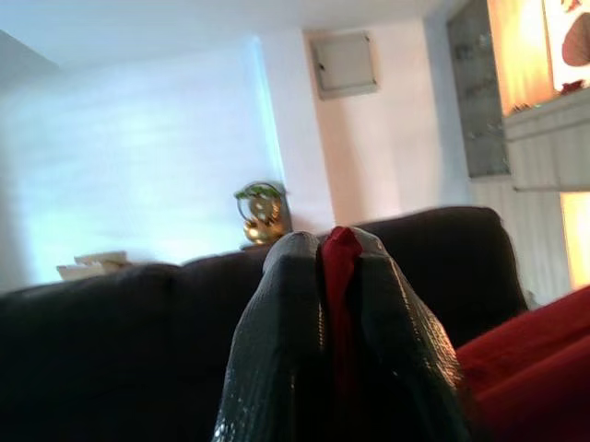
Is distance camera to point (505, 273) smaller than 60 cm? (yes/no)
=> No.
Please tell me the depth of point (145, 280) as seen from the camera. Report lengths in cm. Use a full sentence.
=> From where the picture was taken, point (145, 280) is about 71.4 cm away.
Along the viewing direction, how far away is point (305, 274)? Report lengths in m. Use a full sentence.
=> The estimated depth of point (305, 274) from the camera is 0.067 m.
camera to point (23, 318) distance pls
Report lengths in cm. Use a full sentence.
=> From where the picture was taken, point (23, 318) is about 69.5 cm away.
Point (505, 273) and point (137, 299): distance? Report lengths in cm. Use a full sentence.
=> distance from point (505, 273) to point (137, 299) is roughly 70.7 cm
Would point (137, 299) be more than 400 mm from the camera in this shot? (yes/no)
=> Yes.
